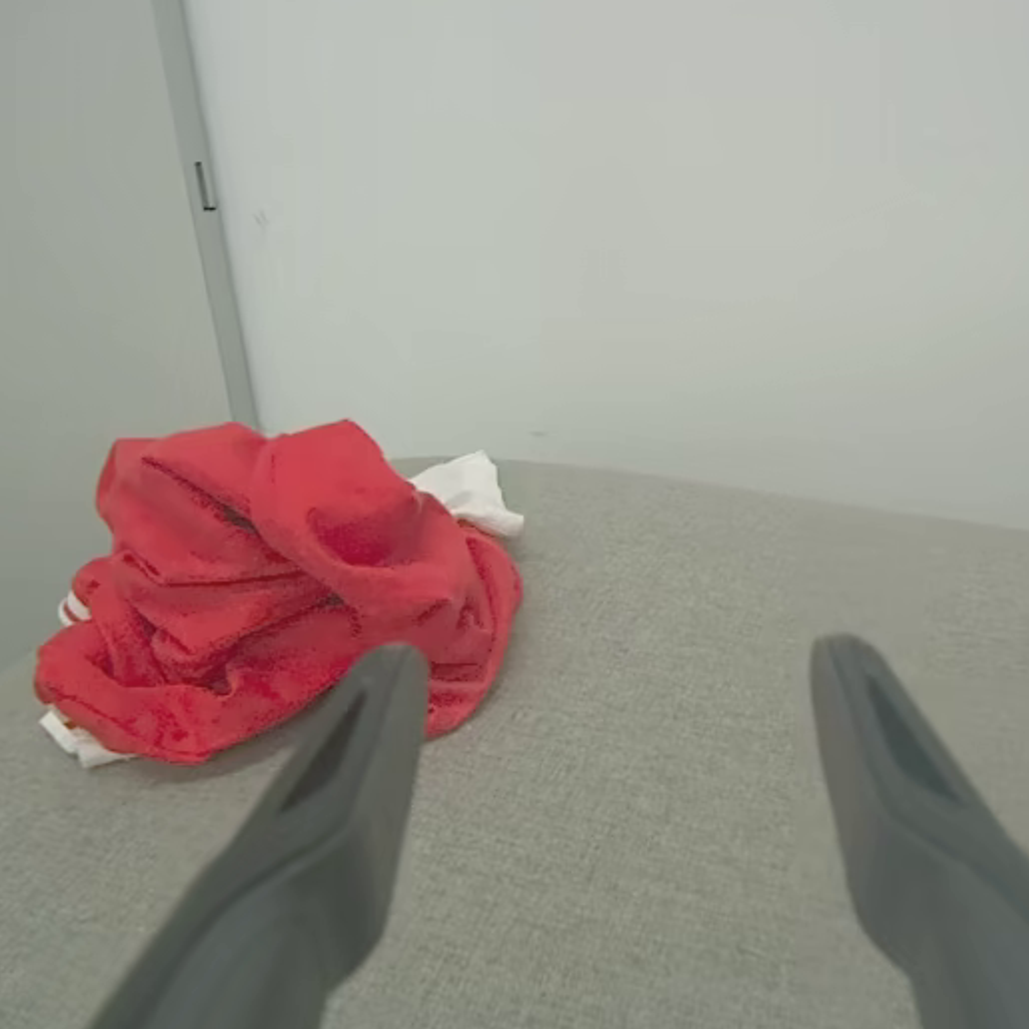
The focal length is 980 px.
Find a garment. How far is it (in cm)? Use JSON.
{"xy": [270, 592], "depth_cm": 30.3}
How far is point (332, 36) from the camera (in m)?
0.70
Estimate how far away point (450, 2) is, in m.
0.66
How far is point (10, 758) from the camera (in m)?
0.32
